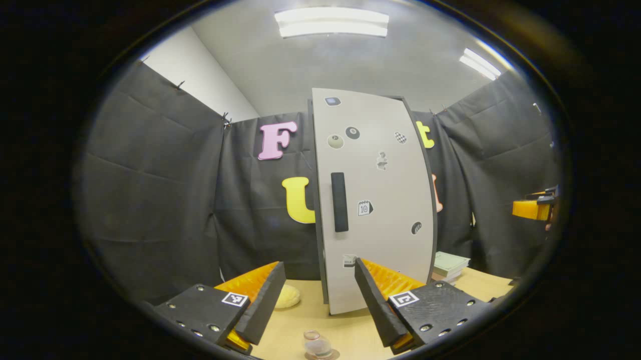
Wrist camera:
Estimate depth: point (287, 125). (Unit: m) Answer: 1.19 metres
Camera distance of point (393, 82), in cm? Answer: 183 centimetres
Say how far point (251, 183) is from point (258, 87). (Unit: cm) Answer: 214 centimetres
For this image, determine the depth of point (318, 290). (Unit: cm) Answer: 70 centimetres
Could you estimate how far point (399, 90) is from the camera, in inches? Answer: 78 inches
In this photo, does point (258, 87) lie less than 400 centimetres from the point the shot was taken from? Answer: yes
